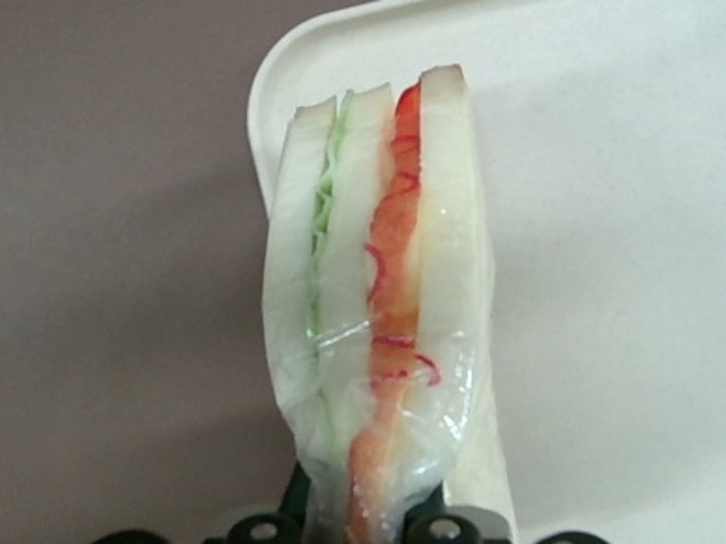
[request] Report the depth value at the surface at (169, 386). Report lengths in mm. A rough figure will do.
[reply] 271 millimetres.
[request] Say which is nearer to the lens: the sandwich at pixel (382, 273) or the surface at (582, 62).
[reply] The sandwich at pixel (382, 273).
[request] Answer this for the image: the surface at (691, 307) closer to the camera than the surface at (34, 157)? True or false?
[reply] True.
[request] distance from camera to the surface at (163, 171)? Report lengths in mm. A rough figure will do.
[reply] 258 millimetres.
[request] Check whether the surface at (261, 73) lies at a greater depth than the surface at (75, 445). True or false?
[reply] False.
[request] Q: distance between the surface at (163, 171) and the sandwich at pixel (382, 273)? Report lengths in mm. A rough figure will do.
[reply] 137 millimetres.
